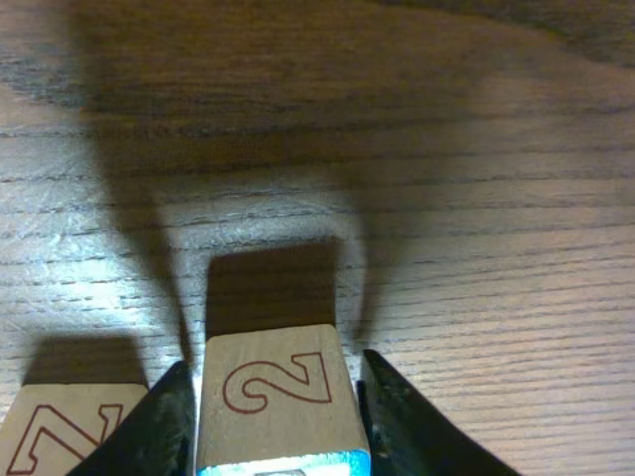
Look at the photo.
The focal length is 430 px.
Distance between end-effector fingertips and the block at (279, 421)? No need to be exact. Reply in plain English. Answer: 2 cm, roughly.
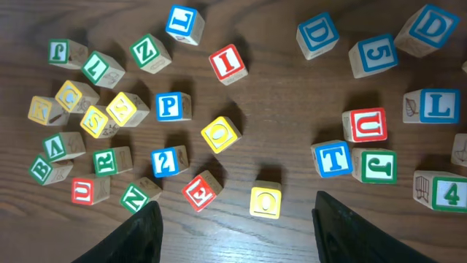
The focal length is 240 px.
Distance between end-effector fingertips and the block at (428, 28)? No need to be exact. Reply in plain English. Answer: 24 cm, roughly.
